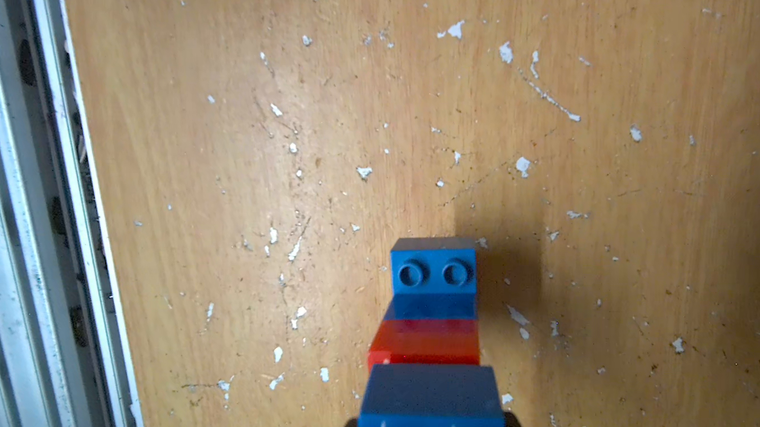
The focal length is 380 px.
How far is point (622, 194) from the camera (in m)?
0.18
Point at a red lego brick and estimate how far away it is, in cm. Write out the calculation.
Position in the image: (443, 342)
Edges: (371, 344), (478, 341)
Size in the image = √((478 − 371)² + (344 − 341)²) = 107 px
True size ≈ 3.0 cm
Depth = focal length × true size / size in the image = 380 × 3.0 / 107 = 10.7 cm
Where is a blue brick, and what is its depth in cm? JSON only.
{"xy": [432, 419], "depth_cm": 7.7}
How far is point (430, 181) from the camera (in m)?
0.19
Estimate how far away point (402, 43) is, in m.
0.18
